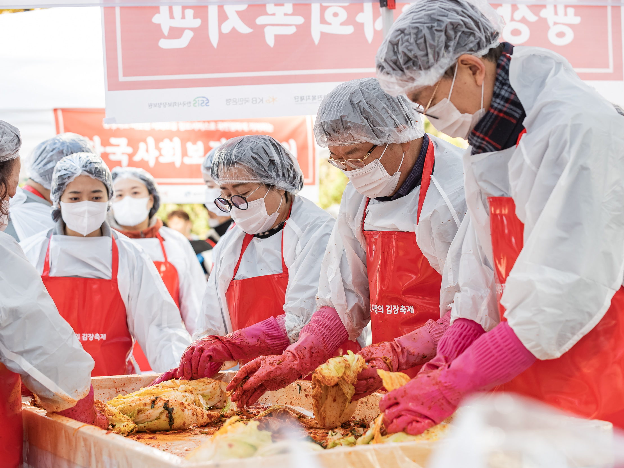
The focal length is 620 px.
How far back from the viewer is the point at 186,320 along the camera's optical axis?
4.83 metres

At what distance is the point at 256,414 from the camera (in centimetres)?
244

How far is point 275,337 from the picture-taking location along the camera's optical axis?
2897 mm

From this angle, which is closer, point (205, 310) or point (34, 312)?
point (34, 312)

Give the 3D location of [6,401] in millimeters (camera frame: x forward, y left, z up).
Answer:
(2035, 1021, -557)

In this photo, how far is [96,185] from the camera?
3.78 m

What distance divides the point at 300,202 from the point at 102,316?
1.42 metres

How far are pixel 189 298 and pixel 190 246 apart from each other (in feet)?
1.91

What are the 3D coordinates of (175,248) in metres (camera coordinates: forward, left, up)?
(5.15, 1.14, -0.12)

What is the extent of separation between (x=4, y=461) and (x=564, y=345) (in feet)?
5.80

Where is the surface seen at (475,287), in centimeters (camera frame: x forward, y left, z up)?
(204, -54, -18)

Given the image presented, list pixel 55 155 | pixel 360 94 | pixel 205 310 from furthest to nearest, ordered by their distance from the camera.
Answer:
pixel 55 155 → pixel 205 310 → pixel 360 94

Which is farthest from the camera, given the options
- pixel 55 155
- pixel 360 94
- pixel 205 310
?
pixel 55 155

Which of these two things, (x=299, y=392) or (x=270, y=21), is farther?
(x=270, y=21)

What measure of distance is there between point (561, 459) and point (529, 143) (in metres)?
0.91

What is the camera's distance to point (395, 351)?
221cm

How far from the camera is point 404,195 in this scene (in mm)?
2553

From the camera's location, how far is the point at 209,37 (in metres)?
3.60

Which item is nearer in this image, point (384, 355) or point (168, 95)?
point (384, 355)

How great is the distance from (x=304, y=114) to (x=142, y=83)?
96 centimetres

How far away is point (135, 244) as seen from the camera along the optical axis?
3.88 metres

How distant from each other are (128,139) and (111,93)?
275 cm

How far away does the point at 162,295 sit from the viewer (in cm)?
370
